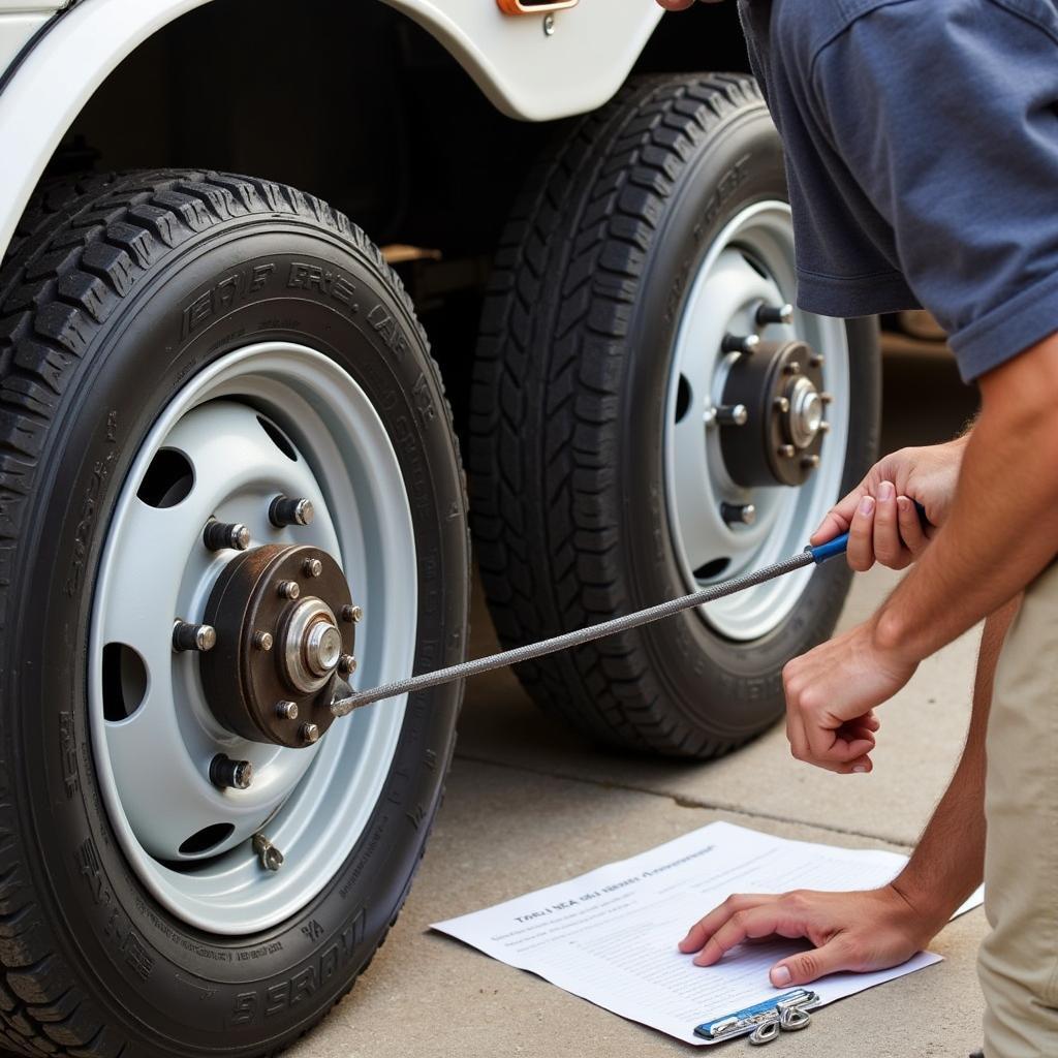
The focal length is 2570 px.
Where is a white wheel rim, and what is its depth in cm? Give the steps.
Pixel: (182, 584)
Endpoints: (216, 931), (283, 343)
Apparent size = sqrt((283 - 216)**2 + (931 - 343)**2) = 592 px
Actual size ~ 41.1 cm
Depth = focal length * actual size / apparent size = 2570 * 41.1 / 592 = 178.4 cm
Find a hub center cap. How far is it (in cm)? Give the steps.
Pixel: (277, 644)
Endpoints: (267, 741), (290, 546)
Apparent size = sqrt((290 - 267)**2 + (741 - 546)**2) = 196 px
Actual size ~ 13.3 cm
Depth = focal length * actual size / apparent size = 2570 * 13.3 / 196 = 174.4 cm
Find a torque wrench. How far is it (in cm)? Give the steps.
Pixel: (602, 629)
Endpoints: (332, 710), (928, 520)
Apparent size = sqrt((928 - 332)**2 + (710 - 520)**2) = 626 px
Actual size ~ 42.8 cm
Depth = focal length * actual size / apparent size = 2570 * 42.8 / 626 = 175.7 cm
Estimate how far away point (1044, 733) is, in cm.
144.7
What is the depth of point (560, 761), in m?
2.335
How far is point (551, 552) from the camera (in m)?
2.131
